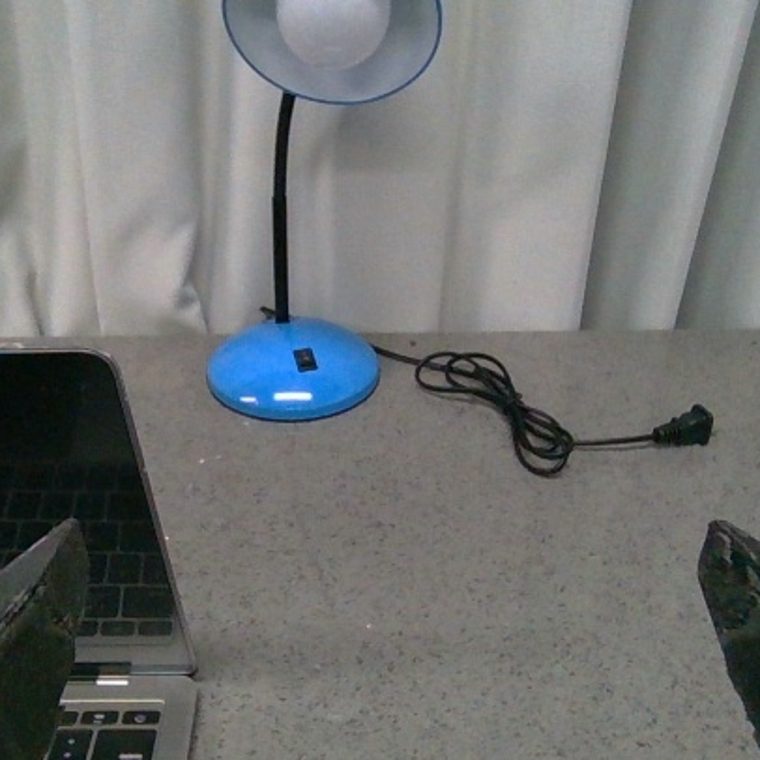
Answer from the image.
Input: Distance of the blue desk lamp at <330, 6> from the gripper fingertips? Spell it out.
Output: Thirteen inches
